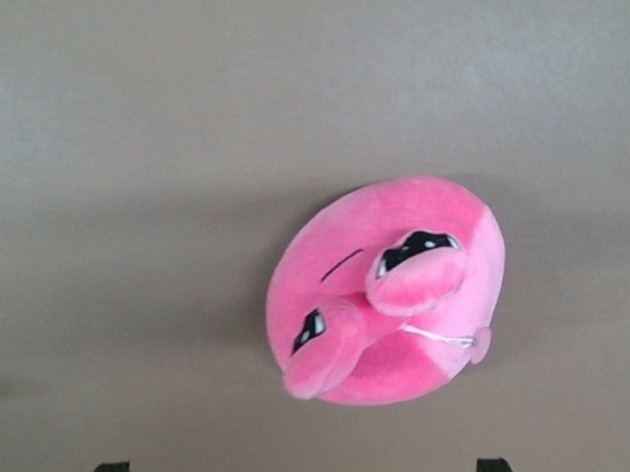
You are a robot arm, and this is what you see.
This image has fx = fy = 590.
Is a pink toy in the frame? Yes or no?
Yes
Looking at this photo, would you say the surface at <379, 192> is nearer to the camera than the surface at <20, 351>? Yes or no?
Yes
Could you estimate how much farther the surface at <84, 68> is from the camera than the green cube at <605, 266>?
I can't find the green cube in this picture.
